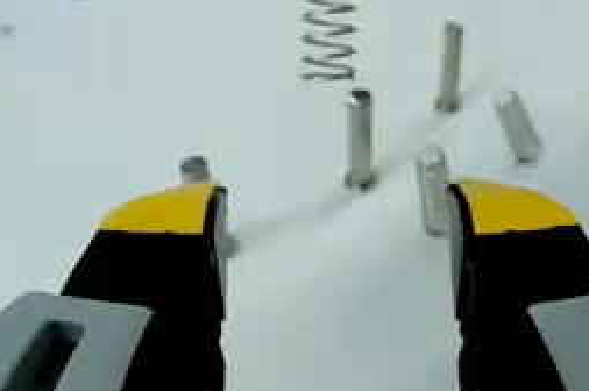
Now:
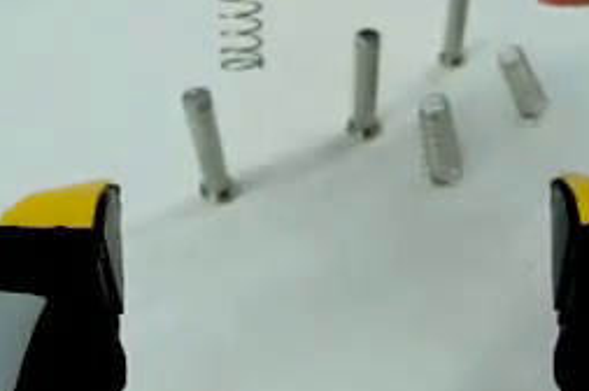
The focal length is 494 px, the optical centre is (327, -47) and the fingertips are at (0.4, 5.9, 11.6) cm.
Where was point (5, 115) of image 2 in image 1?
[12, 174]
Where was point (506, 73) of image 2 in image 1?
[501, 117]
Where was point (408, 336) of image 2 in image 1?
[401, 383]
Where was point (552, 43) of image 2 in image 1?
[546, 88]
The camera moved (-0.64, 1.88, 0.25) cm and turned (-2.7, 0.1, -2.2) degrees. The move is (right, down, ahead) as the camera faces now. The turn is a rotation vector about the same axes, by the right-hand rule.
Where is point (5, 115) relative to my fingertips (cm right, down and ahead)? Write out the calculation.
In image 1: (12, 174)
Lens distortion: too large to triangulate
Depth ≈ 23.3 cm
Right of the camera ≈ -18.8 cm
Down from the camera ≈ 9.4 cm
Offset = (right, down, depth) - fingertips = (-18.8, 9.4, 23.3) - (0.4, 5.9, 11.6) = (-19.2, 3.5, 11.7) cm
If I closed now, would that point be between the fingertips? no
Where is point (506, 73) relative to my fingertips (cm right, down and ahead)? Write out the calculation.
In image 1: (501, 117)
Lens distortion: too large to triangulate
Depth ≈ 27.2 cm
Right of the camera ≈ 10.5 cm
Down from the camera ≈ 7.0 cm
Offset = (right, down, depth) - fingertips = (10.5, 7.0, 27.2) - (0.4, 5.9, 11.6) = (10.1, 1.1, 15.6) cm
If I closed now, would that point be between the fingertips? no
